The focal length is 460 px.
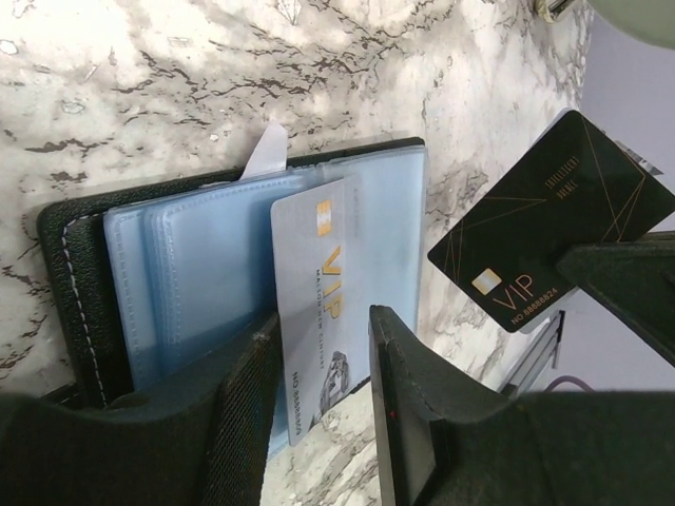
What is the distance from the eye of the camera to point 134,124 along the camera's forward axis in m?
0.108

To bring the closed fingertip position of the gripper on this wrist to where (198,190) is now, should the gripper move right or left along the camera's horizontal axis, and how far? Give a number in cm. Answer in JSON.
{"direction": "left", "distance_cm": 3.1}

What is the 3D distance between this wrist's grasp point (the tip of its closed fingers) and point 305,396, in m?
0.032

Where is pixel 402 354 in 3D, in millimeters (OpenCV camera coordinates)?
(14, 22, 99)

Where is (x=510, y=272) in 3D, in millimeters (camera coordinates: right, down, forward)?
(75, 8, 195)

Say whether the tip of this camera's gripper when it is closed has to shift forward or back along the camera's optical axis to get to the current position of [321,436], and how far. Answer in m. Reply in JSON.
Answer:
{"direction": "forward", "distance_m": 0.048}

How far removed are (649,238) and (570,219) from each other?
0.097ft

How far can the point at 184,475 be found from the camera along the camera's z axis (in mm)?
61

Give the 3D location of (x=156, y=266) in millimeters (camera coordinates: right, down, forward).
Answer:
(-42, 3, 106)

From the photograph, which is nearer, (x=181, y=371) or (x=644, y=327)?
(x=181, y=371)

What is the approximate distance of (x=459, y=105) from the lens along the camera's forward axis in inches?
9.93

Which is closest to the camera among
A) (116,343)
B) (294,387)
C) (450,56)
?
(116,343)

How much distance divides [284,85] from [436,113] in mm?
111

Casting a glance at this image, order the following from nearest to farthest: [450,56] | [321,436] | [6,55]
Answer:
[6,55] < [321,436] < [450,56]

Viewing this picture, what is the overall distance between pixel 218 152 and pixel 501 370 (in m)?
0.393

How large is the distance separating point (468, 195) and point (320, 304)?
16.6 centimetres

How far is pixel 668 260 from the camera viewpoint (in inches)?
6.45

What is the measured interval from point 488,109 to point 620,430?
288 millimetres

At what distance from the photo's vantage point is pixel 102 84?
0.330ft

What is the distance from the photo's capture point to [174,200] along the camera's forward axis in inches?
4.26

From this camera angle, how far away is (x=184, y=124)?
11.8 centimetres

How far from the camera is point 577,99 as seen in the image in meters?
0.504

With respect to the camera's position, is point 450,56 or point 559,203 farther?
point 450,56

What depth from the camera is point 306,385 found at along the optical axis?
0.516 feet

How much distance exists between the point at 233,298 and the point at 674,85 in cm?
57.8

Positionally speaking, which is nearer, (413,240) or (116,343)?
(116,343)

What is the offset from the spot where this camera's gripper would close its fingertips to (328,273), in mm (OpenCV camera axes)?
(1, -13, 9)
